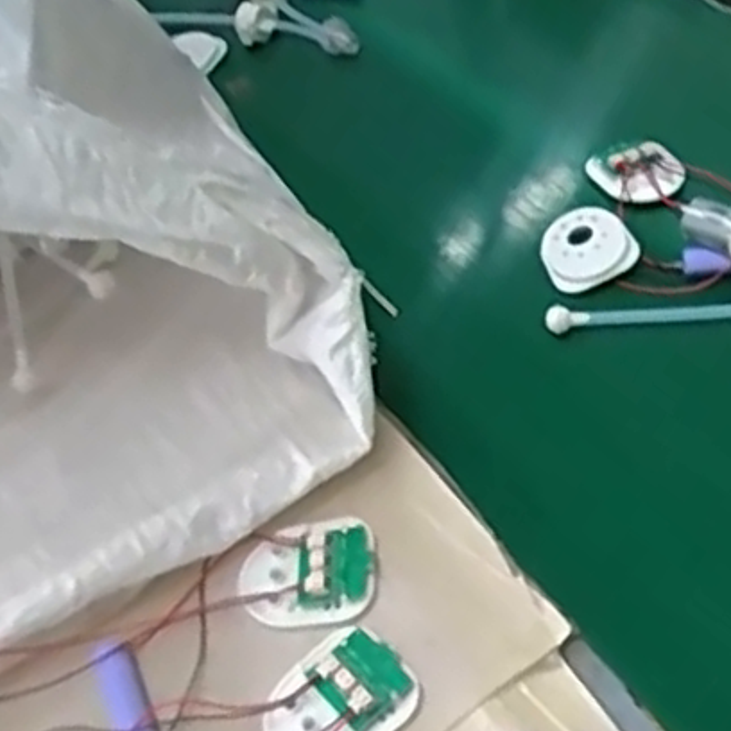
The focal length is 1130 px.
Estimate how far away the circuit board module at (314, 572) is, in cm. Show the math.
Opposite edges: (239, 573), (376, 572)
Real size ≈ 5.7 cm
Apparent size = √((376 - 239)² + (573 - 572)²) = 137 px
Distance = focal length · real size / apparent size = 1130 · 5.7 / 137 = 47.0 cm
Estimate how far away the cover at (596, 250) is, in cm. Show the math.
Opposite edges: (545, 270), (630, 231)
Real size ≈ 5.1 cm
Apparent size = √((630 - 545)² + (270 - 231)²) = 94 px
Distance = focal length · real size / apparent size = 1130 · 5.1 / 94 = 61.3 cm
